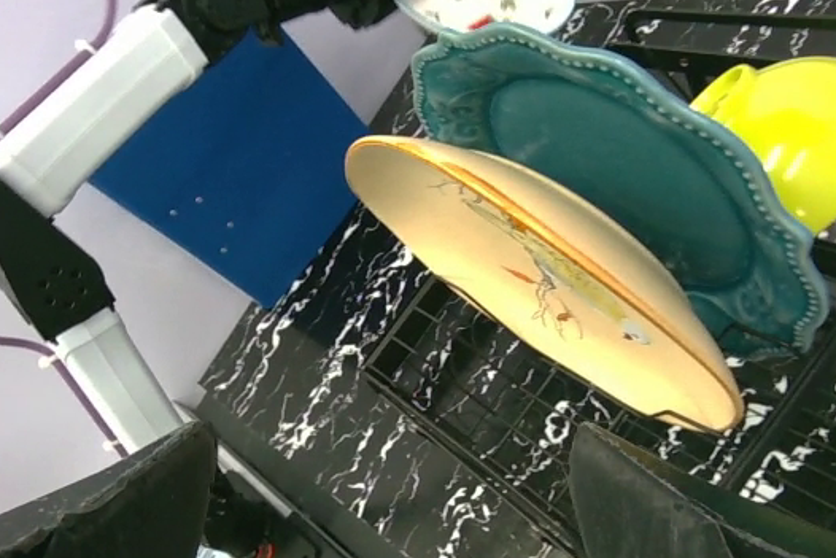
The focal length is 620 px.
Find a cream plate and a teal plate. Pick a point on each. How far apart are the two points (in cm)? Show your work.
Cream plate: at (571, 315), depth ≈ 32.2 cm
Teal plate: at (579, 115), depth ≈ 23.8 cm
Gap in the image plane ≈ 7.5 cm
Depth gap = 32.2 - 23.8 = 8.4 cm
Total distance = sqrt(gap in the image plane^2 + depth gap^2) = sqrt(7.5^2 + 8.4^2) = 11.3 cm
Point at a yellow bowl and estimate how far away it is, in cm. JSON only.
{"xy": [816, 116], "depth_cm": 25.7}
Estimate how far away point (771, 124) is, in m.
0.261
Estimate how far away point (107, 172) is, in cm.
68.9
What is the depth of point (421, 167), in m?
0.251
